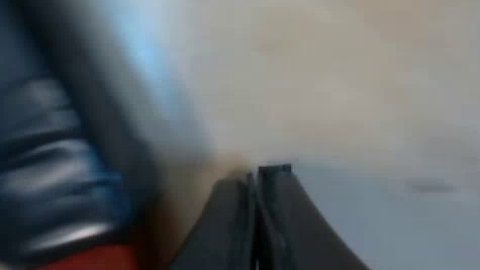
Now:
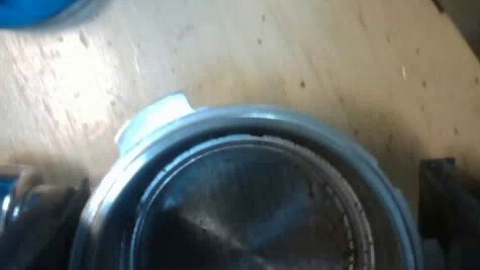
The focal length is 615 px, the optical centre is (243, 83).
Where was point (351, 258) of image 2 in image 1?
out of view
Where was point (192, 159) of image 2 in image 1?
out of view
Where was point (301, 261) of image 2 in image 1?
out of view
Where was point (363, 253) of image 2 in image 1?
out of view
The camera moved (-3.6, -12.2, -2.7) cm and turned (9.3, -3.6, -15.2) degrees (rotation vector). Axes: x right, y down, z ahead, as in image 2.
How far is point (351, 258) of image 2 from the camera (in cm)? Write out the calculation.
Same point in image 1: out of view, so can't triangulate
Depth by eye ~ 11.6 cm
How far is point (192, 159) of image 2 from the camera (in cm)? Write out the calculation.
Same point in image 1: out of view, so can't triangulate
Depth by eye ~ 11.3 cm
